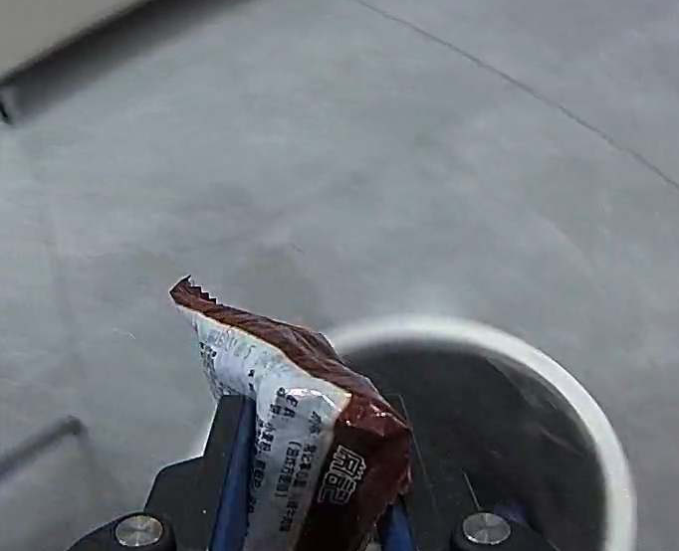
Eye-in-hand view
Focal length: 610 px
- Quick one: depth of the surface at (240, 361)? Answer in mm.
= 122
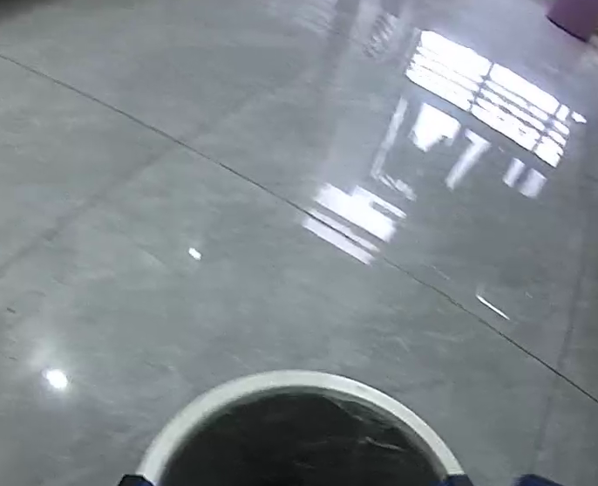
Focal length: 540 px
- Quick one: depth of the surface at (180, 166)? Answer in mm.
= 952
